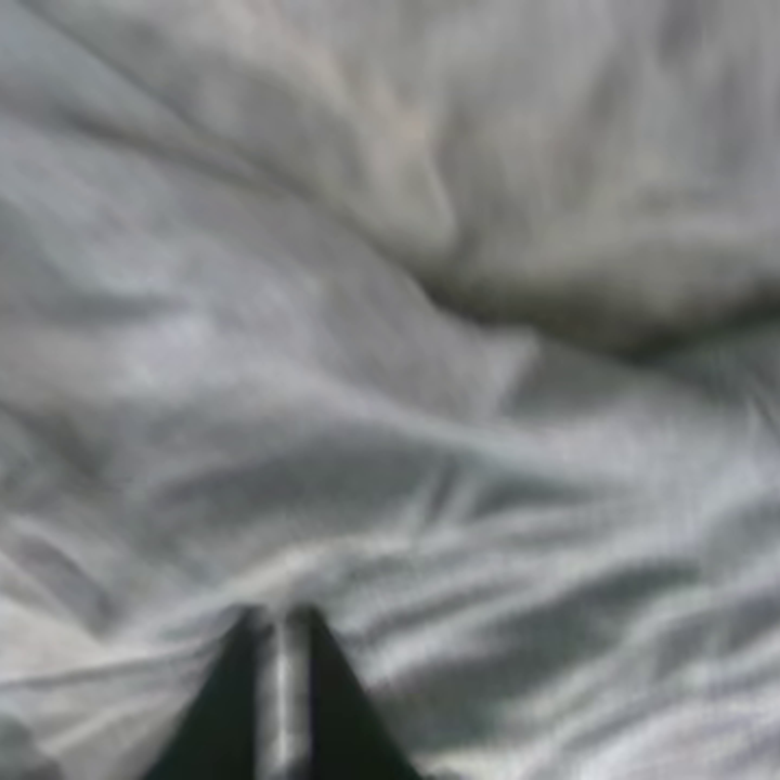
Measured from the fingertips, the cloth at pixel 148,313 is 54 mm away.
